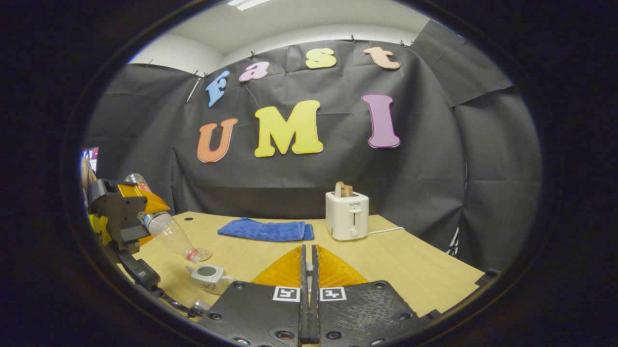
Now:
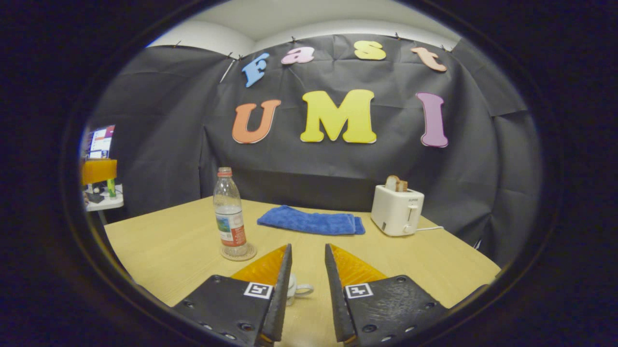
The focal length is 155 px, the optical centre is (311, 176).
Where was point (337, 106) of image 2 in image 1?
[285, 120]
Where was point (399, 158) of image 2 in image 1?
[347, 163]
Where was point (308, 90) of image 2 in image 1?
[260, 106]
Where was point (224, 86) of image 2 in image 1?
[190, 105]
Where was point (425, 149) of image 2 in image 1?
[375, 151]
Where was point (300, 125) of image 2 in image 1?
[254, 141]
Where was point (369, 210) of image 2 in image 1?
[323, 216]
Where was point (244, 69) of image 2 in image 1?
[207, 88]
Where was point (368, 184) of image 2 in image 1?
[320, 192]
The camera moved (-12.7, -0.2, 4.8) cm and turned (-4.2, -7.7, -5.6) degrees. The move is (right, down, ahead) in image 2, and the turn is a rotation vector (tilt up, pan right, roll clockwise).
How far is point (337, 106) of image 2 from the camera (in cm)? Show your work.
Match in image 1: (285, 120)
Lens distortion: too large to triangulate
Depth ≈ 70.5 cm
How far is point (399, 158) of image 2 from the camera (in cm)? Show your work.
Match in image 1: (347, 163)
Lens distortion: too large to triangulate
Depth ≈ 61.6 cm
